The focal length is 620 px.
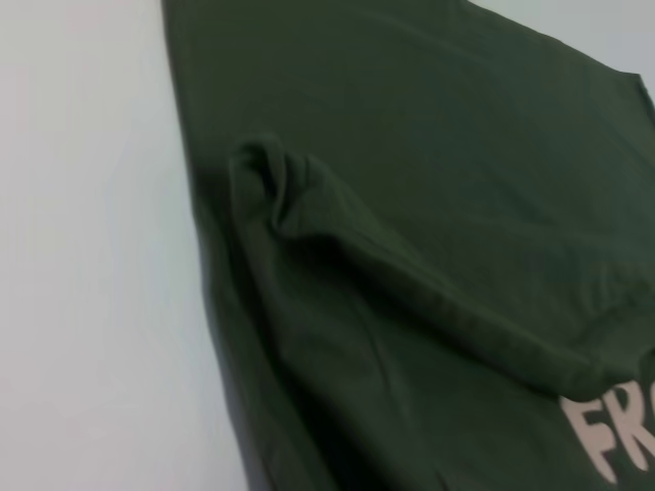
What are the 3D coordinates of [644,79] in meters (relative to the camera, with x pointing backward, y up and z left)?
(-0.651, 0.176, -0.335)

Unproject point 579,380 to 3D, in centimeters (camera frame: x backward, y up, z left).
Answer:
(-31.7, -6.6, -13.1)

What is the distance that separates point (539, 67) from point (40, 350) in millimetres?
451

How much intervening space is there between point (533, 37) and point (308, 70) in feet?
0.953

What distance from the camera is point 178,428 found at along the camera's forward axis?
0.632 feet

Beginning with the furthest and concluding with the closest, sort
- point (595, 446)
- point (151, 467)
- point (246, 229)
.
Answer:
point (595, 446) → point (246, 229) → point (151, 467)

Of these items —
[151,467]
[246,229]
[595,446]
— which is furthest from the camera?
[595,446]

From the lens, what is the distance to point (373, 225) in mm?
230

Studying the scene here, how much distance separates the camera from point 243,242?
0.751ft

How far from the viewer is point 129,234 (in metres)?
0.219

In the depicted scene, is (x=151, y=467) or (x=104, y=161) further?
(x=104, y=161)

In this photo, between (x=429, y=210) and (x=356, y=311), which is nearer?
(x=356, y=311)

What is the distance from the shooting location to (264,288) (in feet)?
0.743

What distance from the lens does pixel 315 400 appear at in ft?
0.715

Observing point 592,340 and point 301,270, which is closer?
point 301,270

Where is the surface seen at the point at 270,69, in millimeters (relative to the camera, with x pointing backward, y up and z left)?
(-312, 90, 25)

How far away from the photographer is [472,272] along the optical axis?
317 mm

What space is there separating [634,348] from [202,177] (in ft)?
0.885

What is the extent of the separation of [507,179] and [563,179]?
0.217 ft

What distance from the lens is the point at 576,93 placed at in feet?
1.710

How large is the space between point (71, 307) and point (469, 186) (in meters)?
0.236

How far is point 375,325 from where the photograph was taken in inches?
9.82

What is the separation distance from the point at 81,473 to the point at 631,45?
28.33 inches
